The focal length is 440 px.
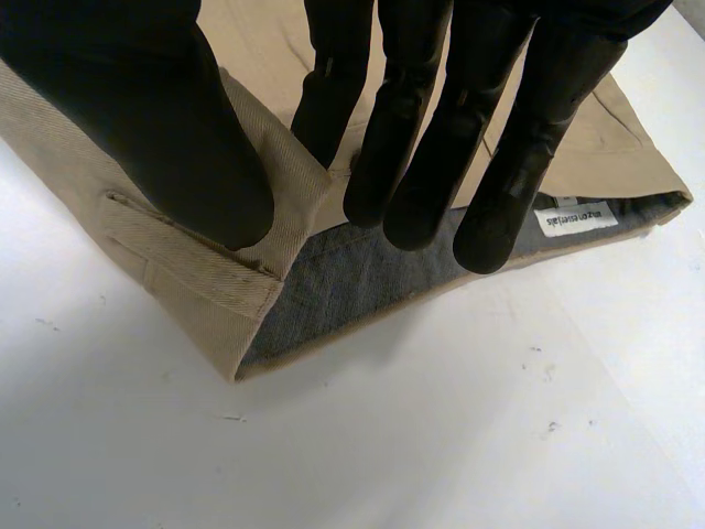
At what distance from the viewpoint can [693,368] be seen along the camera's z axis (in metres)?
0.24

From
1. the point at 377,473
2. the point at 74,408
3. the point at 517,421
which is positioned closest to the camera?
the point at 74,408

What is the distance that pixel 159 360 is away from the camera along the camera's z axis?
13.8 centimetres

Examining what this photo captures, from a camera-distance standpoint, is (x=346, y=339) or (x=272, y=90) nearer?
(x=346, y=339)

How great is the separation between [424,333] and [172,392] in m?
0.10

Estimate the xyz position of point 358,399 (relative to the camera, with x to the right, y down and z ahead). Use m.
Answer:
(0.004, 0.051, 0.159)

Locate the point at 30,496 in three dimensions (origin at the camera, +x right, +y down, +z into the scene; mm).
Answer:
(-85, 63, 115)

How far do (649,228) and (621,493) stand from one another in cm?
17.7

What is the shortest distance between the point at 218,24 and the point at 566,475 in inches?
10.27

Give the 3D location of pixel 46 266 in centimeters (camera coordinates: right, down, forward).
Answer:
(-9.6, 0.2, 13.7)

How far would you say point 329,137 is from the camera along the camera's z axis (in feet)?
0.47

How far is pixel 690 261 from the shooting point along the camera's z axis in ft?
0.95

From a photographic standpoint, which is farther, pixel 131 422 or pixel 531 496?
pixel 531 496

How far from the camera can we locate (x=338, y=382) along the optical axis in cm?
15.8

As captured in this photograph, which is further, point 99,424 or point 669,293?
point 669,293

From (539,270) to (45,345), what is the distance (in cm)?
21.4

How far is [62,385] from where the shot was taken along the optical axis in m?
0.13

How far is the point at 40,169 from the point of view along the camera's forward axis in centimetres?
14.2

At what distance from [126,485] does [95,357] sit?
0.04 metres

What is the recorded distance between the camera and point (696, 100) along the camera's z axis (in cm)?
43.4

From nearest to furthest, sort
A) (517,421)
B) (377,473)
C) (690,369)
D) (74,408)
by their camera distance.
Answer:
(74,408) → (377,473) → (517,421) → (690,369)

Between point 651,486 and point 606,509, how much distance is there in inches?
1.30

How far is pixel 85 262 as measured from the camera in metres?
0.14
